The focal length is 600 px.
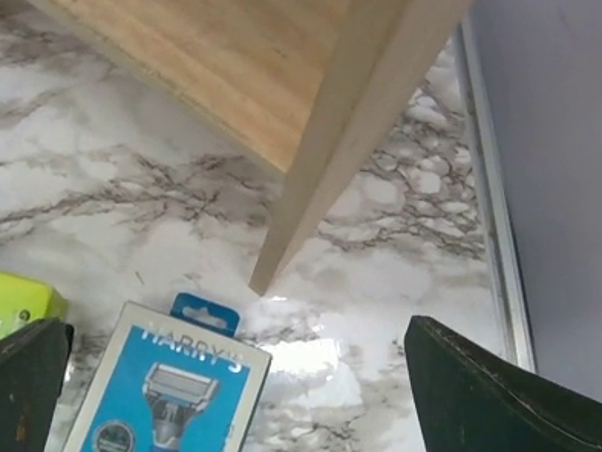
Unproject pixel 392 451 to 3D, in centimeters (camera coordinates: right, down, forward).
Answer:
(6.9, 17.1, 45.4)

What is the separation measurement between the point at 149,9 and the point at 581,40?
14.20 inches

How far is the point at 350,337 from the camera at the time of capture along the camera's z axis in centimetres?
47.8

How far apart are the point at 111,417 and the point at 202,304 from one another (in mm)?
103

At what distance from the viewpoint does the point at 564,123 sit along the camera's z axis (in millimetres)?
515

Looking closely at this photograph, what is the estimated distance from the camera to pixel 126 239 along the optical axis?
18.62 inches

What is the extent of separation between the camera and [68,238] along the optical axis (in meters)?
0.465

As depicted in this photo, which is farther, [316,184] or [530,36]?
[530,36]

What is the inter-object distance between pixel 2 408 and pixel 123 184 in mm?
397

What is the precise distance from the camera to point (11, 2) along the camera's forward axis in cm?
52.6

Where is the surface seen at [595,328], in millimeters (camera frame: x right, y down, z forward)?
(223, 78, 469)

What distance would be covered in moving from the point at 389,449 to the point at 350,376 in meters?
0.062

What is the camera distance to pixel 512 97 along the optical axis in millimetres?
587

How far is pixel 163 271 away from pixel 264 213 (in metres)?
0.096

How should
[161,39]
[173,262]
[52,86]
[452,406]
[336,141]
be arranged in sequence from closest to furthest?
[452,406] → [336,141] → [161,39] → [173,262] → [52,86]

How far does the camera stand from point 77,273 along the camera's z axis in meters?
0.457

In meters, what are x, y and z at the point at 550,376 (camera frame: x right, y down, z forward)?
(0.208, 0.126, 0.512)

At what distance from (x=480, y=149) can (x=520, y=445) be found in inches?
19.81

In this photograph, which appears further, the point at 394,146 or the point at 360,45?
the point at 394,146

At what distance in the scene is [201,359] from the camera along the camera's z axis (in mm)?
418

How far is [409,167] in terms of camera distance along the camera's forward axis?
538mm

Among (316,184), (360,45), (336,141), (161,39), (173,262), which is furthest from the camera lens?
(173,262)
